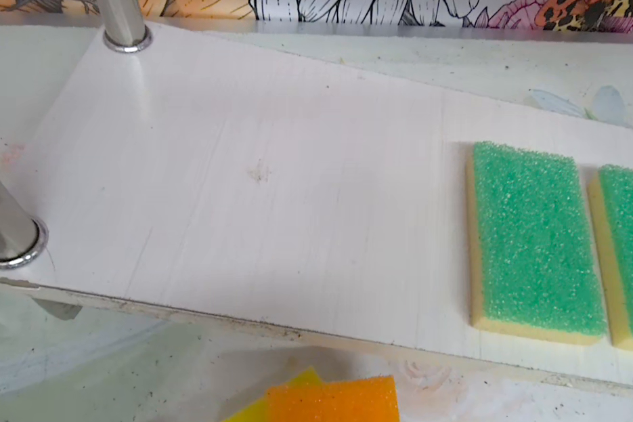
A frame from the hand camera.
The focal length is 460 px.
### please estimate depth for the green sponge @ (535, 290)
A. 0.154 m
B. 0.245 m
B.

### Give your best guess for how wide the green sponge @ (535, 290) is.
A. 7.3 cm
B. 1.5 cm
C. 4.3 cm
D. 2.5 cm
A.

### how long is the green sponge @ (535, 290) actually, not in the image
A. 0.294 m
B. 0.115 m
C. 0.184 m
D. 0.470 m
B.

